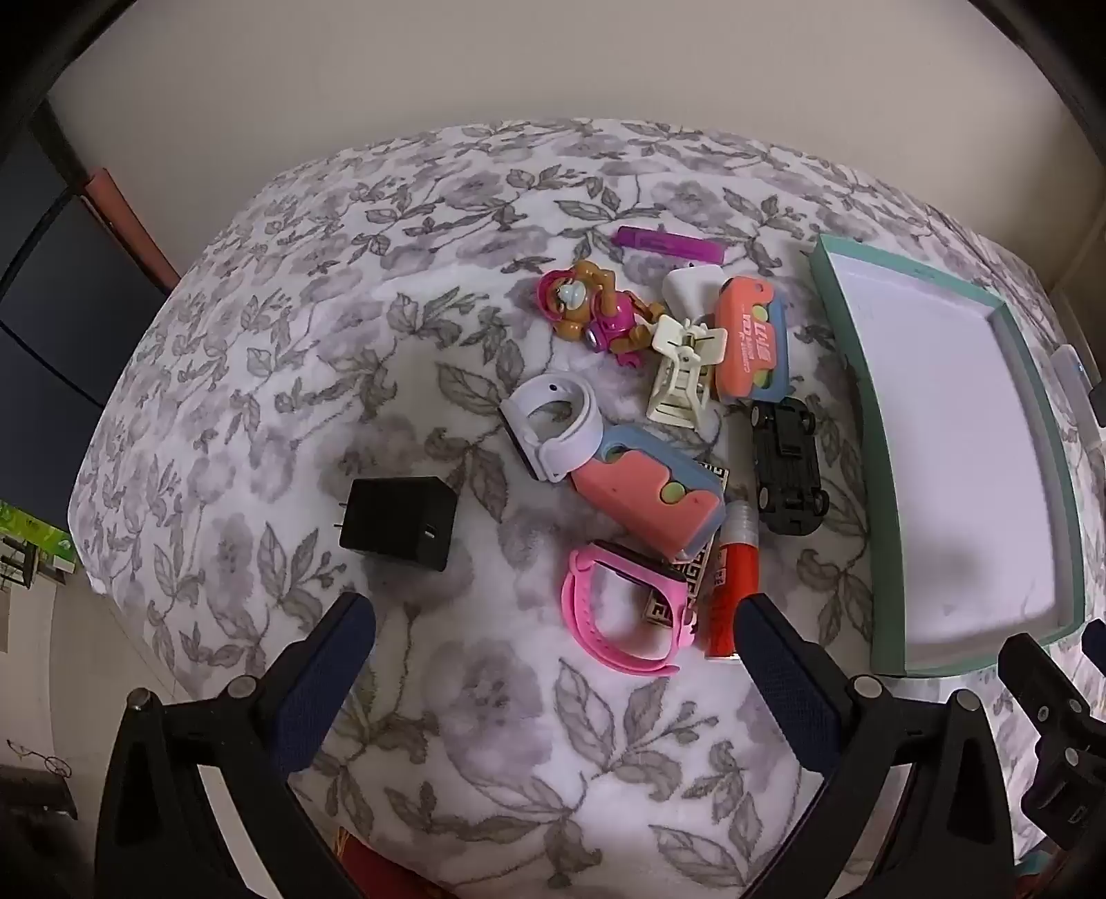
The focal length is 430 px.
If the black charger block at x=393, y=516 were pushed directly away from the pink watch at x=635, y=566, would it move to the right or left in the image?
left
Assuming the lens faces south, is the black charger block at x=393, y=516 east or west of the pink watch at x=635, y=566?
east
